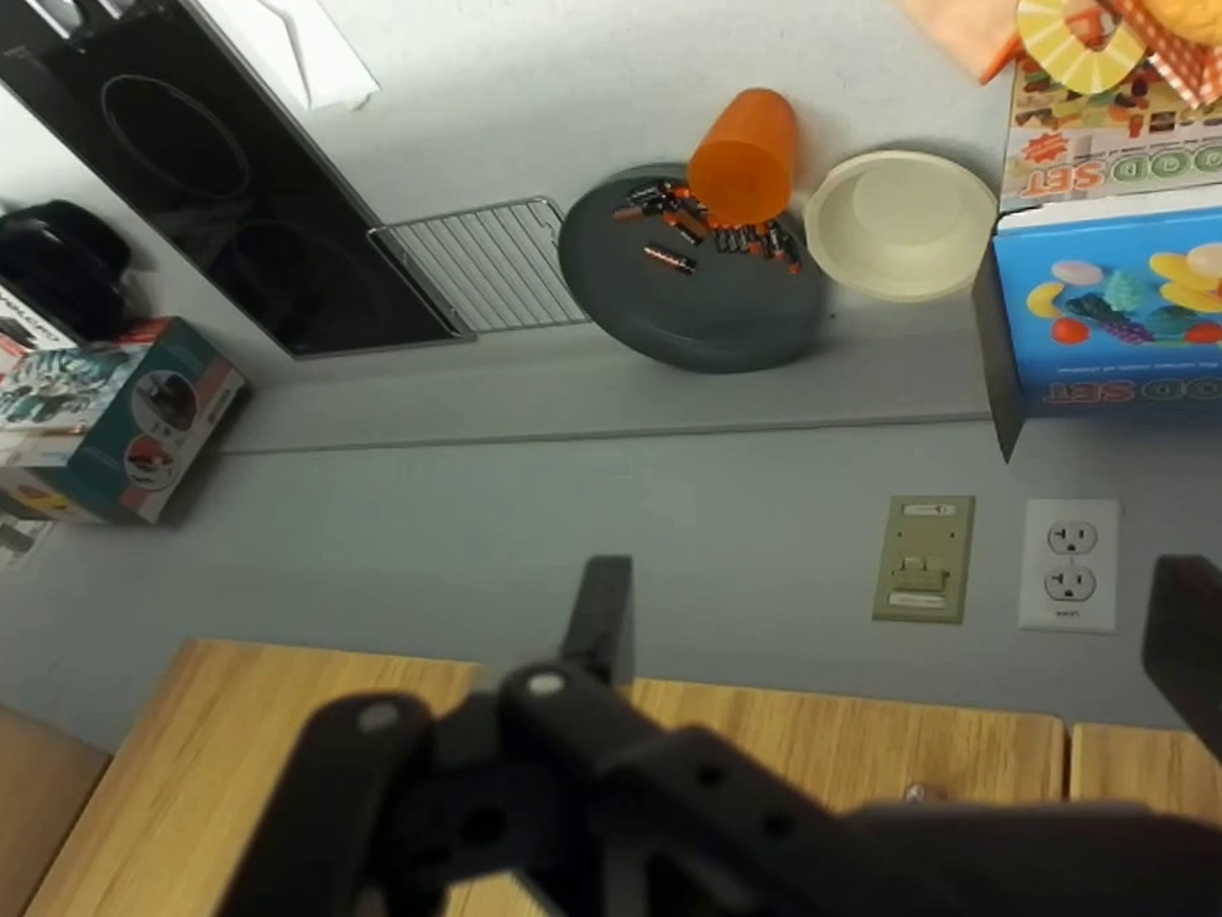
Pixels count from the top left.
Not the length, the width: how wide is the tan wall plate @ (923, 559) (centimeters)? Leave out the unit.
7.0
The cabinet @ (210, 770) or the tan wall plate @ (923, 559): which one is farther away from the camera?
tan wall plate
